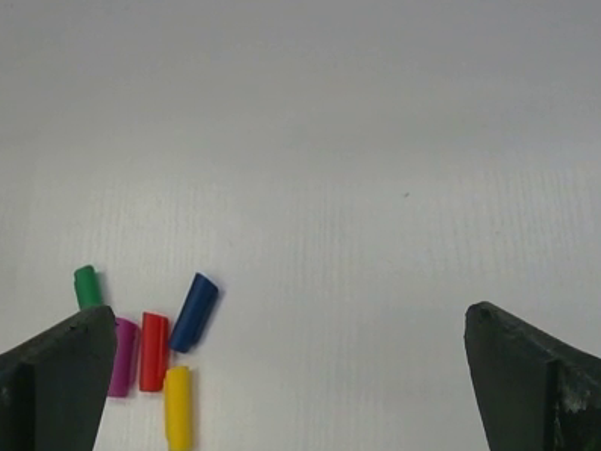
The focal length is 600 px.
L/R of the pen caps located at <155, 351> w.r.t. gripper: left
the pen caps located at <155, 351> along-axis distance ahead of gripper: 0.07 m
